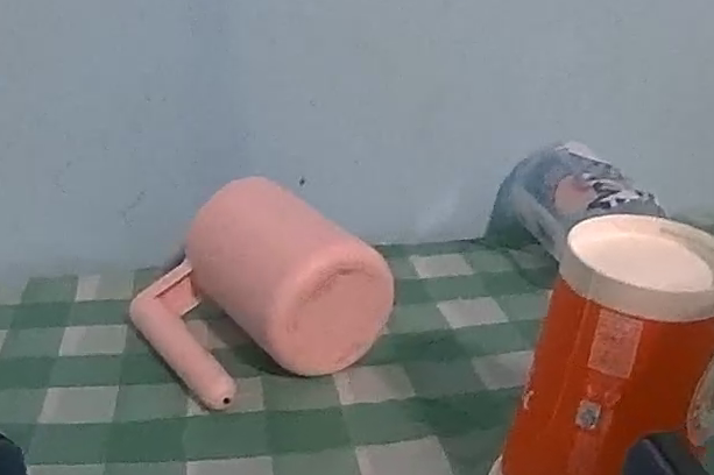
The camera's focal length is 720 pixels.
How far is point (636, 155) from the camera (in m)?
0.504
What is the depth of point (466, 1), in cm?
43.6
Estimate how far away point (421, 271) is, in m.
0.450
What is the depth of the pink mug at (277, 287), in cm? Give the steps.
Actual size ≈ 10.5 cm
Edge pixels: (197, 397), (328, 219)
Size in the image = √((328 − 197)² + (397 − 219)²) = 221 px
Distance = focal length × actual size ÷ size in the image = 720 × 10.5 ÷ 221 = 34.2 cm
